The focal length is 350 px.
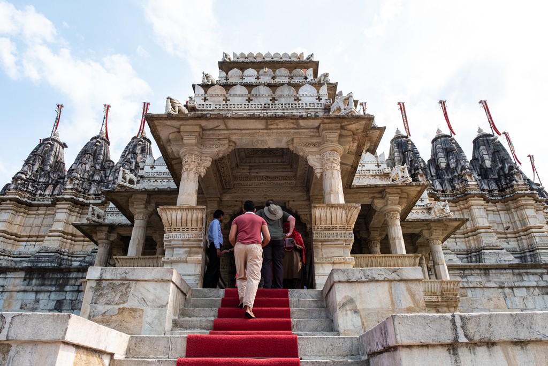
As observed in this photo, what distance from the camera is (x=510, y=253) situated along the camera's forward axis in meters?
23.5

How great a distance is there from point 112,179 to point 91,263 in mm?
9014

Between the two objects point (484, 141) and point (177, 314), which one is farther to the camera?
point (484, 141)

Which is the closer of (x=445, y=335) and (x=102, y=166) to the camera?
(x=445, y=335)

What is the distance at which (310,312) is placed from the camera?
5828 mm

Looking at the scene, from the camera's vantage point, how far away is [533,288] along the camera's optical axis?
18688 mm

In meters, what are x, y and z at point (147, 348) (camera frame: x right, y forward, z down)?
(-1.55, 4.23, 2.02)

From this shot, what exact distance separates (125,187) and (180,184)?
6104mm

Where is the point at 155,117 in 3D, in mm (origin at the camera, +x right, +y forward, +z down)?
(-3253, 9531, -1815)

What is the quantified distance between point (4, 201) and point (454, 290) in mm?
31717

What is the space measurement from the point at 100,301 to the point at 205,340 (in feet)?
6.71

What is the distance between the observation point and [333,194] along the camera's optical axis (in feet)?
29.1

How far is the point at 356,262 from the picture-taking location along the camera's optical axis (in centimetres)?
965

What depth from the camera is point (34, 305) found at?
1838cm

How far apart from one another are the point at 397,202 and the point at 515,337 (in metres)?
11.1

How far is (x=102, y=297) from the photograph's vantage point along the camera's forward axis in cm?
527

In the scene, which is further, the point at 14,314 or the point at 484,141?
the point at 484,141

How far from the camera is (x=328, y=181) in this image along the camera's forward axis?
9.18 metres

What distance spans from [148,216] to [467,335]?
44.3 feet

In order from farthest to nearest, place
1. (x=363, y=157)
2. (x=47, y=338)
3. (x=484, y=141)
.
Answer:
1. (x=484, y=141)
2. (x=363, y=157)
3. (x=47, y=338)

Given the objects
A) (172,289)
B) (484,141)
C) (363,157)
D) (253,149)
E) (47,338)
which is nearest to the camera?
(47,338)

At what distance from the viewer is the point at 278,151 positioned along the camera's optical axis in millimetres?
13648

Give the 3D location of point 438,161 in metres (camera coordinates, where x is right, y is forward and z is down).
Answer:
(14.61, 30.80, -1.91)
